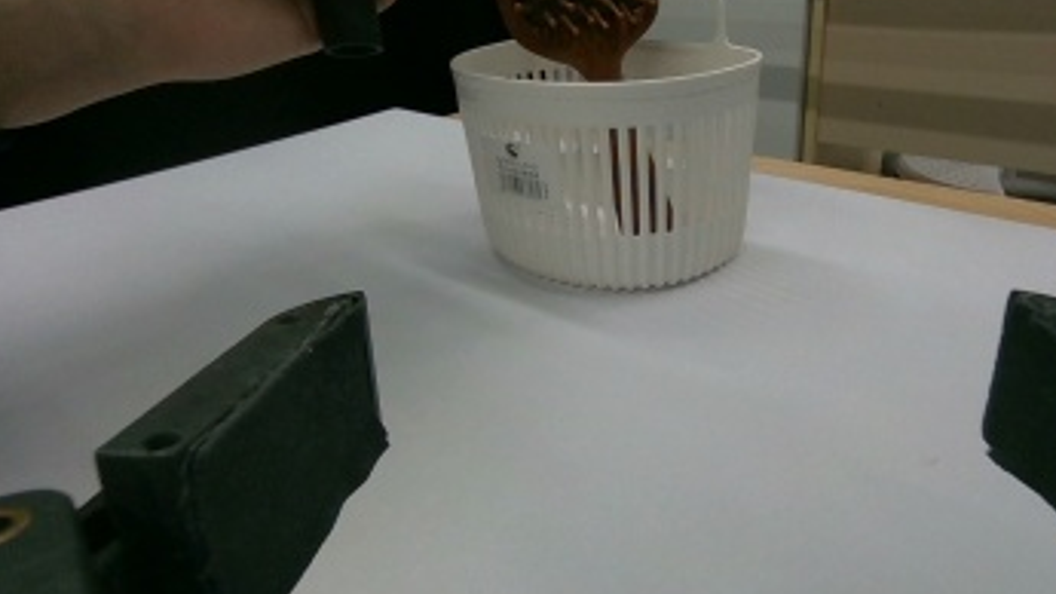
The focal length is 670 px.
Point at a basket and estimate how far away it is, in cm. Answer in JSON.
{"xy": [607, 160], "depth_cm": 29.0}
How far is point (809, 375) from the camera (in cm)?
26.2
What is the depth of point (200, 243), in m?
0.403
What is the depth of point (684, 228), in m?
0.312
